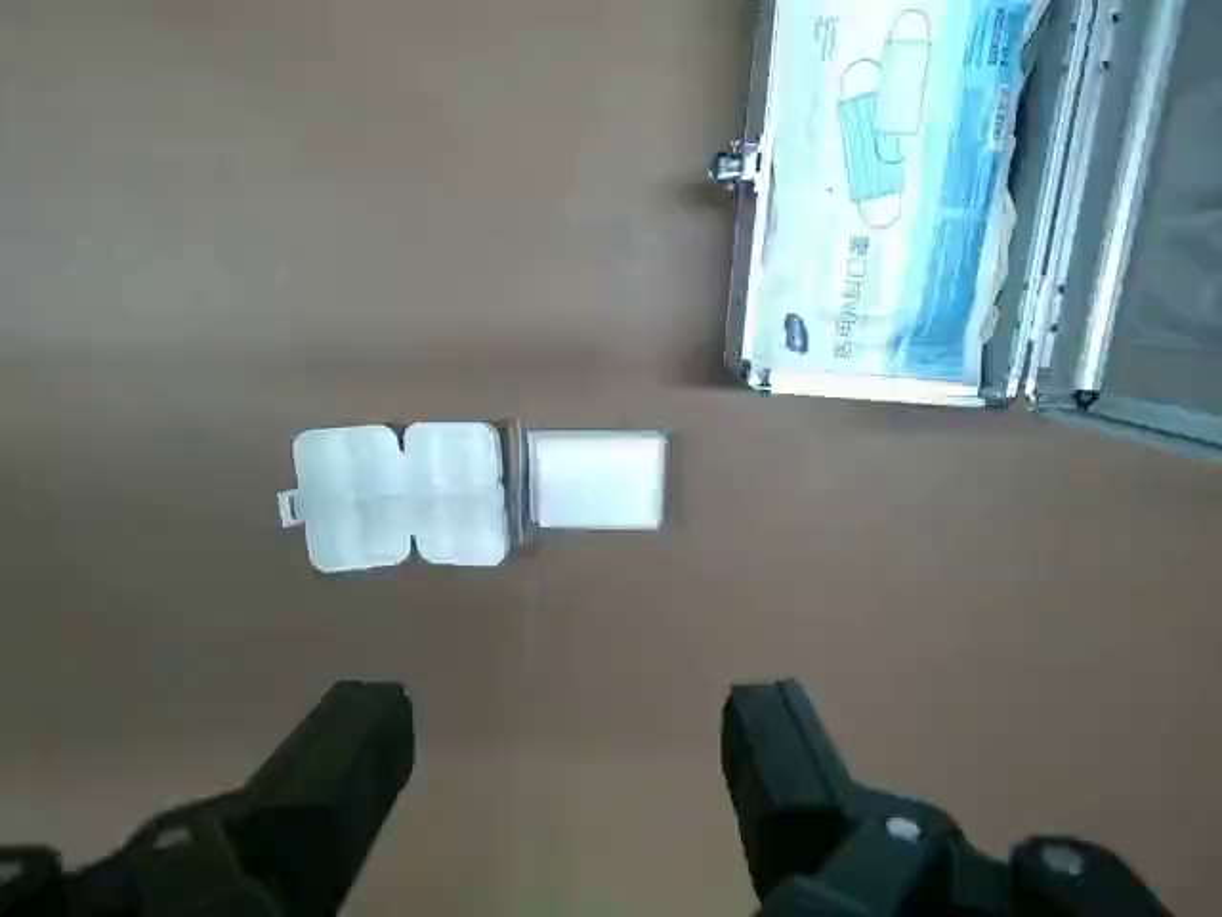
Is the smaller white box at (x=596, y=478) to the left or right of the mask packet at (x=879, y=232) in the image?
=> left
With respect to the image's vertical axis, is the mask packet at (x=879, y=232) displaced down or up from the smaller white box at (x=596, y=478)?
=> up
Is the smaller white box at (x=596, y=478) slimmer than 16 cm?
=> Yep.
